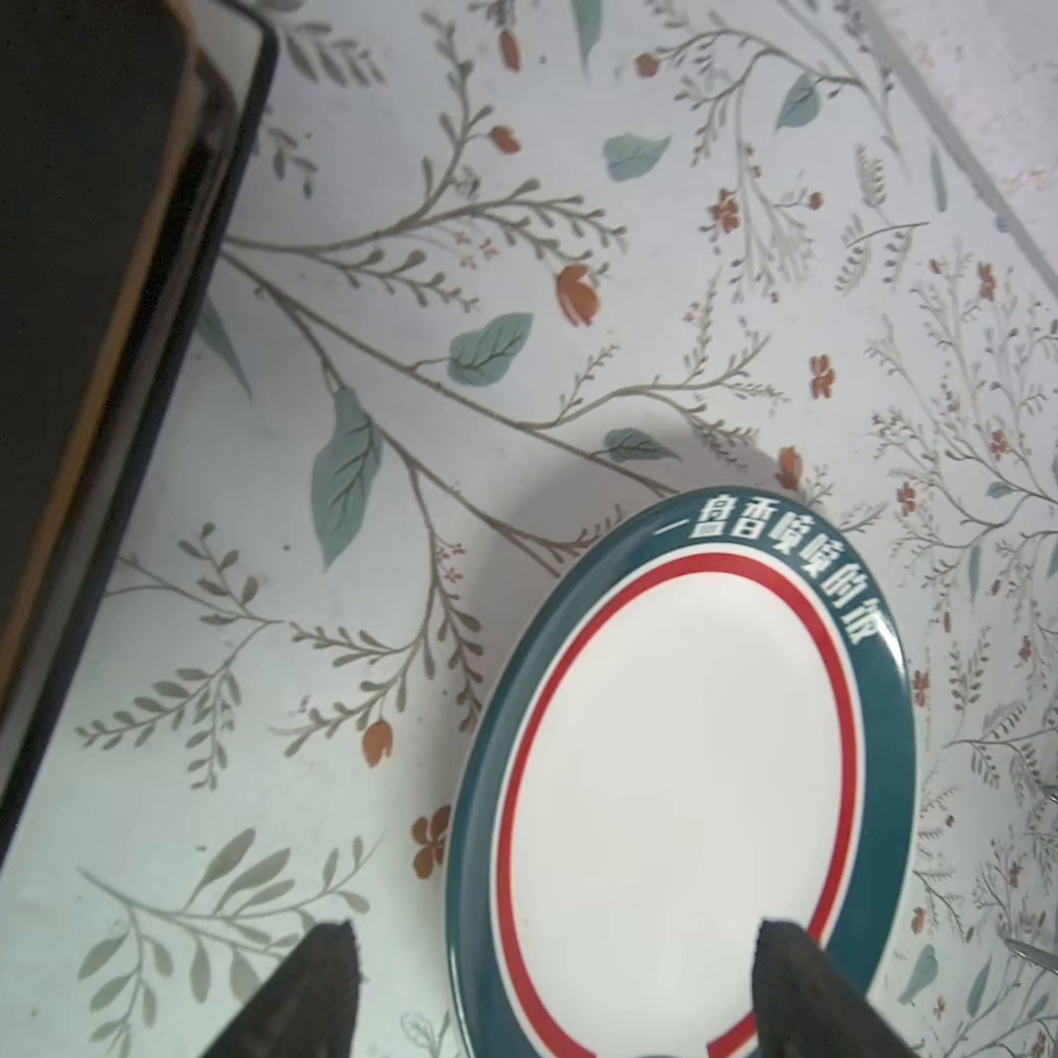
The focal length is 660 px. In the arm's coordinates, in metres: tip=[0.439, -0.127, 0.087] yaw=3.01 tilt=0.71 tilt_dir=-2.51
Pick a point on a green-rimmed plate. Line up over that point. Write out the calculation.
Green-rimmed plate: at (685, 790)
Going straight down, the gripper lands at: (370, 802)
Offset right in the picture ~ 0.109 m
Offset up in the picture ~ -0.015 m
Picture right, in the arm's axes = (cos(yaw), sin(yaw)) = (cos(3.01), sin(3.01)) = (-0.991, 0.131)
Picture up, in the arm's axes = (-sin(yaw), cos(yaw)) = (-0.131, -0.991)
Move = offset right * picture right + offset up * picture up = 0.109 * (-0.991, 0.131) + (-0.015) * (-0.131, -0.991) = (-0.106, 0.029) m
New position = tip + move = (0.439, -0.127) + (-0.106, 0.029) = (0.333, -0.098) m
Length of the move = sqrt((-0.106)**2 + 0.029**2) = 0.110 m
Lined up to begin with (within 0.02 m)? 0.110 >= 0.02, so no
